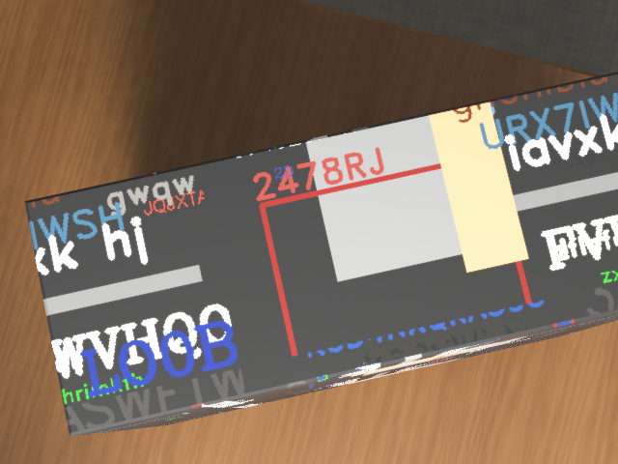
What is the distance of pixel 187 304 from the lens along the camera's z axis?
29.8 centimetres

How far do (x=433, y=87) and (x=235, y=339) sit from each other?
0.25m

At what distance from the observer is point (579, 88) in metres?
0.31

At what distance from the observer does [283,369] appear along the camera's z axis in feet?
0.97

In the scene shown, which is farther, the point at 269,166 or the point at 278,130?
the point at 278,130

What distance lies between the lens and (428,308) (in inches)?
11.71

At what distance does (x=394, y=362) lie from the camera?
296 mm

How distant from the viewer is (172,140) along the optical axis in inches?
20.36

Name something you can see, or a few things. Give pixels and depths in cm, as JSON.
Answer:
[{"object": "box", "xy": [332, 258], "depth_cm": 29.9}]

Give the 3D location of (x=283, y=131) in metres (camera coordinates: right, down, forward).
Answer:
(-0.011, -0.043, 0.518)

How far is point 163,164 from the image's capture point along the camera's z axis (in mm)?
516

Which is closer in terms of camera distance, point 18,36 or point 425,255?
point 425,255

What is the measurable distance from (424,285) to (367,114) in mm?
230

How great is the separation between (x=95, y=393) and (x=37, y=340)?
8.63 inches

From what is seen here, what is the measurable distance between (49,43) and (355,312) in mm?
276

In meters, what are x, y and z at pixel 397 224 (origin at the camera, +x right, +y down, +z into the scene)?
(0.022, -0.002, 0.301)

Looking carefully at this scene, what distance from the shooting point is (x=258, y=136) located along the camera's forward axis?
20.37 inches
